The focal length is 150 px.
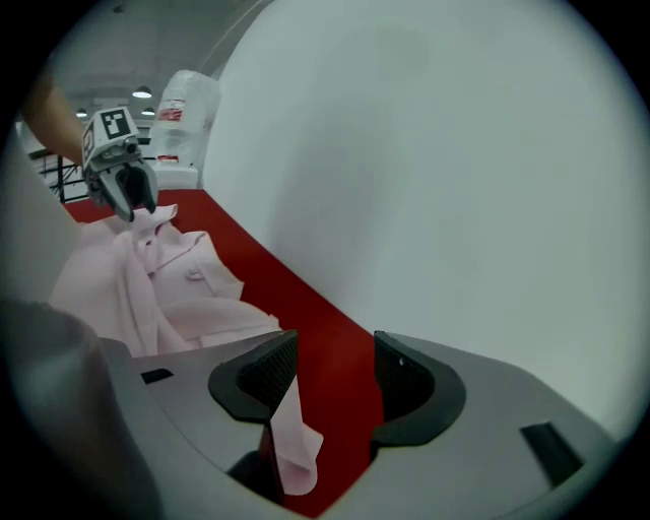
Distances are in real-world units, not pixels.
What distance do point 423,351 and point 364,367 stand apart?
0.16 meters

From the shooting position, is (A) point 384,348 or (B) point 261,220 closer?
(A) point 384,348

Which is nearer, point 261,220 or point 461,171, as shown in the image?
point 461,171

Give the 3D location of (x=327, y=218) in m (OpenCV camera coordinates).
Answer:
(-0.008, -0.064, 0.244)

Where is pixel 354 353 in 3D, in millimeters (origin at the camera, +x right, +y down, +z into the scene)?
(32, 136, 196)

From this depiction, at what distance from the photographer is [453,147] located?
5.11 inches

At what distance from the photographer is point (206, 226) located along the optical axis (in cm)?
32.9

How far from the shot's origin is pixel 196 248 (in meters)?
0.24

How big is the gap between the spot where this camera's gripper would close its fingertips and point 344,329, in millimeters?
139

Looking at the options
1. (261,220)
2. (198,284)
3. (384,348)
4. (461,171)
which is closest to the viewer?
(384,348)

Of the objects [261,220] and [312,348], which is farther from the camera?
[261,220]

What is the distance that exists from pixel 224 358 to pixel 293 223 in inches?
10.26

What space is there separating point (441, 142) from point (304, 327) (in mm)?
305

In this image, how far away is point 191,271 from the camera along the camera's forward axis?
7.95 inches

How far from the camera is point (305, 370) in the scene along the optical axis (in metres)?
0.15

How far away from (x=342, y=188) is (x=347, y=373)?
0.843 ft

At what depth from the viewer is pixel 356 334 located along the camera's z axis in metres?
0.23

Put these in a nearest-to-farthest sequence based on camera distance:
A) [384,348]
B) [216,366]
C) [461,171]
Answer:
[216,366] < [384,348] < [461,171]

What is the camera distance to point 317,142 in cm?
22.5

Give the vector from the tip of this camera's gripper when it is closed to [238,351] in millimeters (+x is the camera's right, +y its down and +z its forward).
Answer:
(-39, -7, -46)

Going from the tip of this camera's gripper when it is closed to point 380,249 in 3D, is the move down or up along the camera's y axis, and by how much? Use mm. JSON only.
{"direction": "up", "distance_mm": 65}

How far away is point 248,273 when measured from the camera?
10.21 inches

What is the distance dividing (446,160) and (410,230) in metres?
0.10

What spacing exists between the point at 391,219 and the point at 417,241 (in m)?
0.04

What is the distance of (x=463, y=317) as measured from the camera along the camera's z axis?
0.516 ft

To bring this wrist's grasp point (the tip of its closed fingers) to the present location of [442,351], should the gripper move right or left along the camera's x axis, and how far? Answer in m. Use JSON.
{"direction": "right", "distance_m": 0.060}

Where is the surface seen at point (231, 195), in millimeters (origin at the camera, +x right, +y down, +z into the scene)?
(-320, -198, 414)
